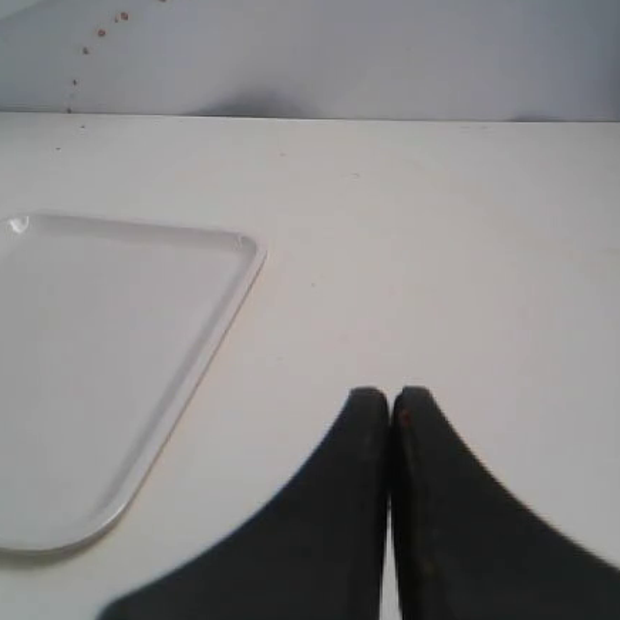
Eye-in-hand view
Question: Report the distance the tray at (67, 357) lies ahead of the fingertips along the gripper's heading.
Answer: 267mm from the fingertips.

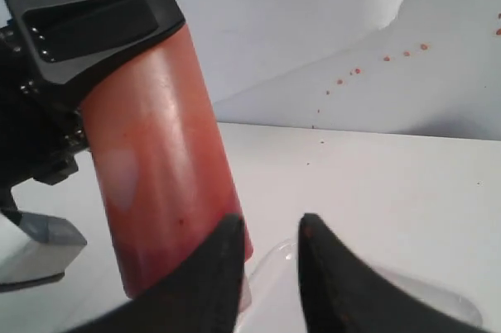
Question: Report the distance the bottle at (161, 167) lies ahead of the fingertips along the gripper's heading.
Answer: 58mm from the fingertips.

